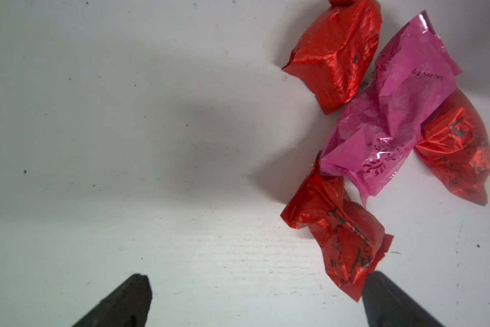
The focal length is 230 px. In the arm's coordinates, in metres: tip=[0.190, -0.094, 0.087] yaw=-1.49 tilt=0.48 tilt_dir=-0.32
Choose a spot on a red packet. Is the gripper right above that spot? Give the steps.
Red packet: pixel (333, 53)
Where the gripper would land: (239, 222)
Error right in the picture ≈ 0.058 m
Error up in the picture ≈ 0.111 m
Picture right, in the arm's axes = (cos(yaw), sin(yaw)) = (cos(-1.49), sin(-1.49)) = (0.081, -0.997)
Picture up, in the arm's axes = (-sin(yaw), cos(yaw)) = (0.997, 0.081)
Move = error right × picture right + error up × picture up = 0.058 × (0.081, -0.997) + 0.111 × (0.997, 0.081) = (0.115, -0.049) m
Target = tip + move = (0.190, -0.094) + (0.115, -0.049) = (0.305, -0.143) m
Distance to move = √(0.115² + (-0.049)²) = 0.125 m
Lined up (within 0.02 m)? 0.125 ≥ 0.02, so no
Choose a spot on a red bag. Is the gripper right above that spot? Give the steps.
Red bag: pixel (452, 148)
Where the gripper would land: (239, 222)
Error right in the picture ≈ 0.163 m
Error up in the picture ≈ 0.053 m
Picture right, in the arm's axes = (cos(yaw), sin(yaw)) = (cos(-1.49), sin(-1.49)) = (0.081, -0.997)
Picture up, in the arm's axes = (-sin(yaw), cos(yaw)) = (0.997, 0.081)
Move = error right × picture right + error up × picture up = 0.163 × (0.081, -0.997) + 0.053 × (0.997, 0.081) = (0.066, -0.158) m
Target = tip + move = (0.190, -0.094) + (0.066, -0.158) = (0.256, -0.252) m
Distance to move = √(0.066² + (-0.158)²) = 0.171 m
Lined up (within 0.02 m)? 0.171 ≥ 0.02, so no
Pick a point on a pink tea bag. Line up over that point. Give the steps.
Pink tea bag: pixel (371, 142)
Where the gripper would land: (239, 222)
Error right in the picture ≈ 0.080 m
Error up in the picture ≈ 0.057 m
Picture right, in the arm's axes = (cos(yaw), sin(yaw)) = (cos(-1.49), sin(-1.49)) = (0.081, -0.997)
Picture up, in the arm's axes = (-sin(yaw), cos(yaw)) = (0.997, 0.081)
Move = error right × picture right + error up × picture up = 0.080 × (0.081, -0.997) + 0.057 × (0.997, 0.081) = (0.063, -0.075) m
Target = tip + move = (0.190, -0.094) + (0.063, -0.075) = (0.253, -0.169) m
Distance to move = √(0.063² + (-0.075)²) = 0.098 m
Lined up before the move (within 0.02 m)? 0.098 ≥ 0.02, so no
